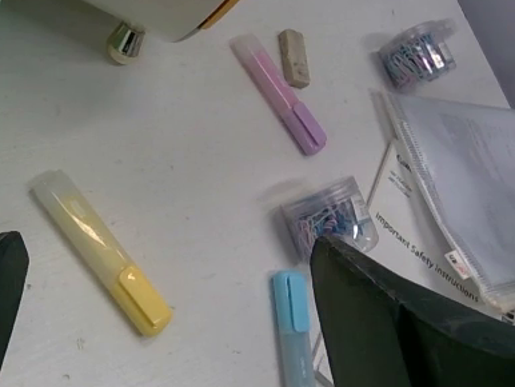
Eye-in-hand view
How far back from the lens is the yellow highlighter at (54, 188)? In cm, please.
It's about 32.0 cm away.
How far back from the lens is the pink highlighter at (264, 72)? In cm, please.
It's about 44.4 cm away.
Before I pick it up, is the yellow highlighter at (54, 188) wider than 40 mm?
No
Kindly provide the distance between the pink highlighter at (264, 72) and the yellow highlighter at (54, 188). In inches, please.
The distance is about 8.5 in.
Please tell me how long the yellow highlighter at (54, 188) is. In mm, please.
It's 121 mm long.
